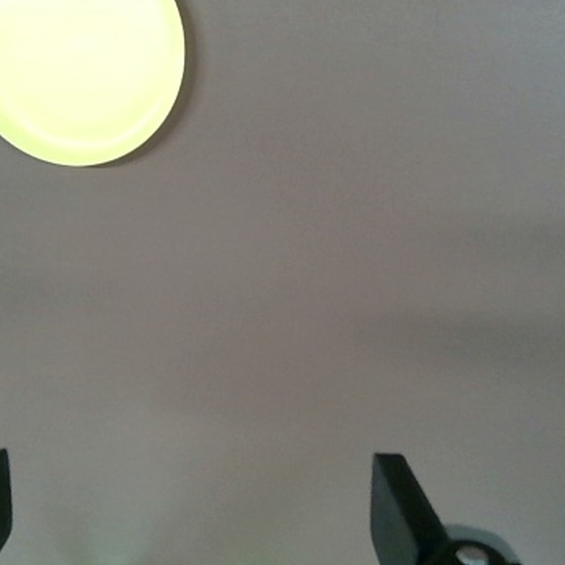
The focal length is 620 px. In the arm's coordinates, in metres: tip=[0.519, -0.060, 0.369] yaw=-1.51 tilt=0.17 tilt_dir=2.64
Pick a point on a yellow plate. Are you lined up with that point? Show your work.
Yellow plate: pixel (70, 40)
Going straight down, the gripper lands at: (261, 201)
Error right in the picture ≈ -0.153 m
Error up in the picture ≈ 0.133 m
Picture right, in the arm's axes = (cos(yaw), sin(yaw)) = (cos(-1.51), sin(-1.51)) = (0.061, -0.998)
Picture up, in the arm's axes = (-sin(yaw), cos(yaw)) = (0.998, 0.061)
Move = error right × picture right + error up × picture up = -0.153 × (0.061, -0.998) + 0.133 × (0.998, 0.061) = (0.123, 0.161) m
Goal = tip + move = (0.519, -0.060) + (0.123, 0.161) = (0.642, 0.101) m
Distance to move = √(0.123² + 0.161²) = 0.203 m
Lined up (within 0.02 m)? 0.203 ≥ 0.02, so no
